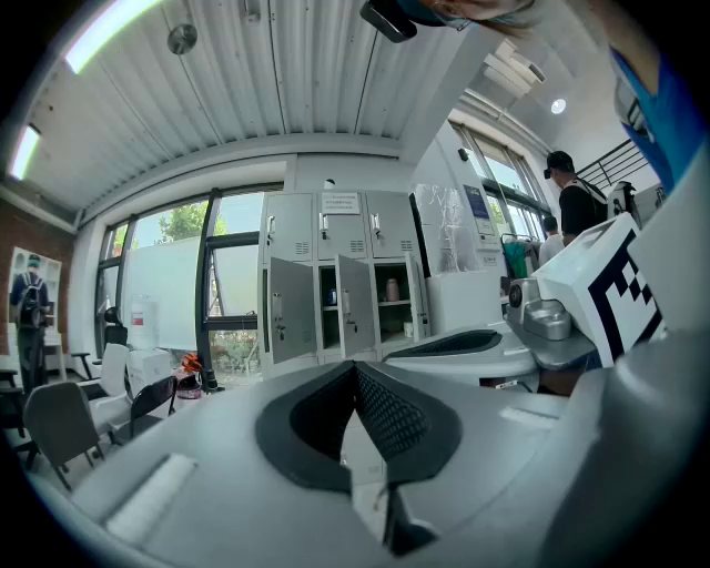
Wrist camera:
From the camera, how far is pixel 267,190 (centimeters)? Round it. 172 centimeters
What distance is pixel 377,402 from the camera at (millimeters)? 76 millimeters
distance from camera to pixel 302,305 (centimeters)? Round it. 76 centimeters
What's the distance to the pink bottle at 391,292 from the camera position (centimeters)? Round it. 99 centimeters
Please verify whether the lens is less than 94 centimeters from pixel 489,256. no
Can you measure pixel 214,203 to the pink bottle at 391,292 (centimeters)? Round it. 218 centimeters
